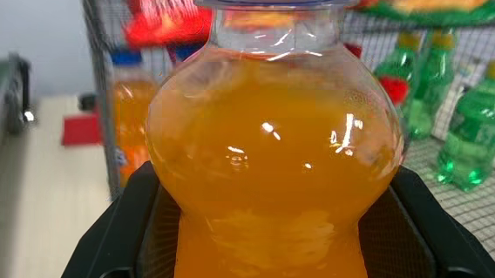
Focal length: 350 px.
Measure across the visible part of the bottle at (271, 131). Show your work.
Physical span ≈ 5.3 cm
Endpoints: (147, 131), (399, 131)
Span in the image = 399 - 147 = 252 px
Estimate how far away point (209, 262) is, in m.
0.079
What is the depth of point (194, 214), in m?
0.072
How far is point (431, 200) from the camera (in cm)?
7.1
